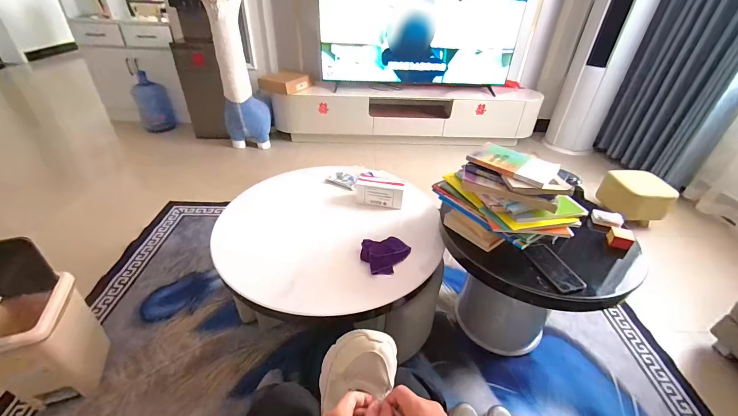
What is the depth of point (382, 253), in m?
0.956
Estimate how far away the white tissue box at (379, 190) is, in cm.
122.7
